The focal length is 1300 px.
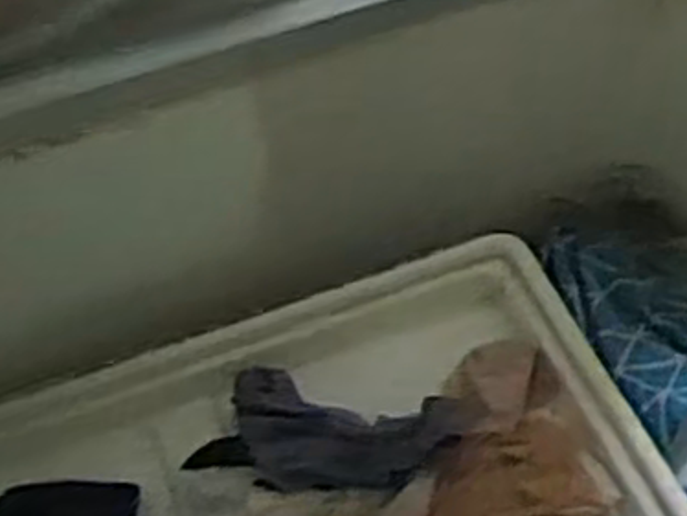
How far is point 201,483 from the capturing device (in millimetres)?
925

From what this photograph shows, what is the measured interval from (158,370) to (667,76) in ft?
1.769

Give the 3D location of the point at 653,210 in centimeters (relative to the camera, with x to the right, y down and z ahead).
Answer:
(29.8, -4.6, 123.8)

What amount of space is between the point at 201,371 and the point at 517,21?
1.385ft

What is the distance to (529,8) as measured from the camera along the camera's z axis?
115.2 centimetres

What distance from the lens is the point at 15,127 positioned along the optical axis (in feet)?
3.136

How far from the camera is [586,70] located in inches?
46.79

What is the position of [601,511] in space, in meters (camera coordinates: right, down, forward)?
(0.177, 0.174, 0.875)

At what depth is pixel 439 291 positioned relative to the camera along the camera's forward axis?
1040 mm

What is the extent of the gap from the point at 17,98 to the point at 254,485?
1.063 feet

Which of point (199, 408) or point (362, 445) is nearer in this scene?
point (362, 445)

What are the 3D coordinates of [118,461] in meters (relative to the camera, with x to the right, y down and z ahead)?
(-0.168, 0.153, 0.979)

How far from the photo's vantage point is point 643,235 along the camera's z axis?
1.199 meters

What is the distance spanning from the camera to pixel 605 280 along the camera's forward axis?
109.8 cm

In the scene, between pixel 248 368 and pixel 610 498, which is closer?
pixel 610 498

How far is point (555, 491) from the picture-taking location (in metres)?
0.875

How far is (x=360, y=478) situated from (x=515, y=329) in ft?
0.566

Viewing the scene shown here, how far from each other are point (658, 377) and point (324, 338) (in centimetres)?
26.6

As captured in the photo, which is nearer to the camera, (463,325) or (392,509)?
(392,509)

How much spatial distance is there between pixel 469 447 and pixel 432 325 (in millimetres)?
164

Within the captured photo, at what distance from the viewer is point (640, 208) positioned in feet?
4.071
